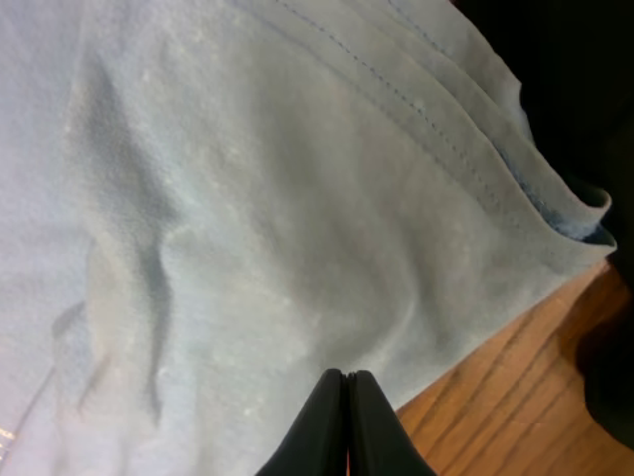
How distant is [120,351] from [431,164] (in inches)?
5.38

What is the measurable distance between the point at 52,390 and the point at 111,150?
0.364 feet

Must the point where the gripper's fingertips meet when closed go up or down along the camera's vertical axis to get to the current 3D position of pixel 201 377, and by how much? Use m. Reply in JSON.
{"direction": "down", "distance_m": 0.021}

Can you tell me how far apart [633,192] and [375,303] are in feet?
0.285

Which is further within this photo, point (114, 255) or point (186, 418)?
point (186, 418)

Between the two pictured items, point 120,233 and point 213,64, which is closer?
point 213,64

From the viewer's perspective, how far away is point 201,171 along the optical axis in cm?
14.1

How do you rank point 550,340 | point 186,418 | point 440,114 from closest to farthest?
point 440,114, point 550,340, point 186,418

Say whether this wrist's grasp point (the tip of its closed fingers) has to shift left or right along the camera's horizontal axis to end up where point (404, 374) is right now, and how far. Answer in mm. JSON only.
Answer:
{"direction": "right", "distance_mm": 27}

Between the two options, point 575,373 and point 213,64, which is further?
point 575,373

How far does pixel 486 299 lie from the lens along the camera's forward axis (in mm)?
144

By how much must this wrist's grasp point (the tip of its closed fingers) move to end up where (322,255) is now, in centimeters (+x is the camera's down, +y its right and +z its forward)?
(-2.8, -0.4, 5.3)

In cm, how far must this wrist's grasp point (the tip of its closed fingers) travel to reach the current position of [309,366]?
7.3

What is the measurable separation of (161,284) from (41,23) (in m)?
0.088

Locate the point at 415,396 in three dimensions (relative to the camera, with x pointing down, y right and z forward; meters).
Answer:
(0.062, 0.039, 0.167)

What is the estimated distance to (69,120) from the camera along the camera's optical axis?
0.141m

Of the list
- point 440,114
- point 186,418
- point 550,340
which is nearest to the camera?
point 440,114

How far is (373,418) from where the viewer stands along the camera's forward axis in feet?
0.225

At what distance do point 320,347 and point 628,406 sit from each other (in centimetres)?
10.4

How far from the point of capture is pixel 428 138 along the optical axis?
12.9cm

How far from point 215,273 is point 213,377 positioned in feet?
0.153

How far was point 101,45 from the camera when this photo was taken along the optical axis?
0.131 metres

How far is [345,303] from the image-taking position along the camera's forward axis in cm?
15.3

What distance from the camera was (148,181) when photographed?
145 millimetres

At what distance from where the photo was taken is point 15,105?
0.140 meters

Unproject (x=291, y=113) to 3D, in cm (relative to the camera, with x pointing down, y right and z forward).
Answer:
(-3.8, -0.8, 13.2)

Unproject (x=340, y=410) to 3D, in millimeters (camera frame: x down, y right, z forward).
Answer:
(30, 4, 74)
